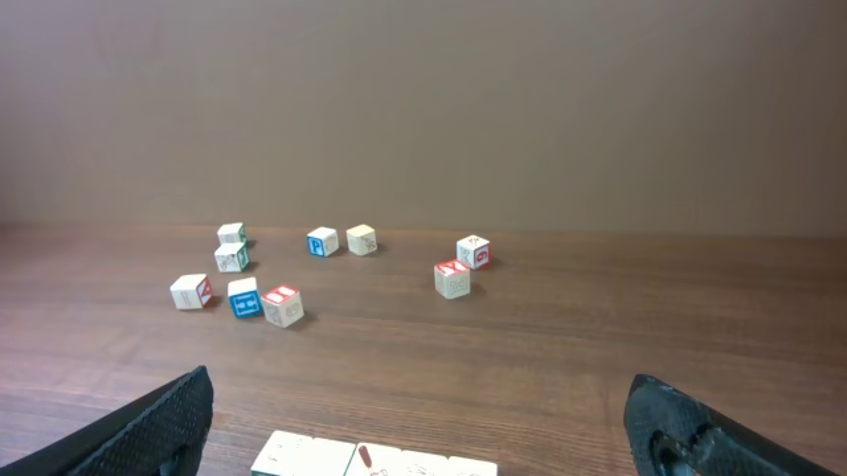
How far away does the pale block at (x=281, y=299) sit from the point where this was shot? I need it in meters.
It's 0.440 m away.

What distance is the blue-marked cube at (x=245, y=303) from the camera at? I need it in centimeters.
Estimated at 46.4 cm.

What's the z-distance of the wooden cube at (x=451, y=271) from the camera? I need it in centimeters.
I'd estimate 47.0 cm.

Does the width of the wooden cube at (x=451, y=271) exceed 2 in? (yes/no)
No

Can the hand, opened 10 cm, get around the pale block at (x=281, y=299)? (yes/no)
Yes

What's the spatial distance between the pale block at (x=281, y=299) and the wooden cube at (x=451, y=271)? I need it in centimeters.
That's roughly 18.2 cm.

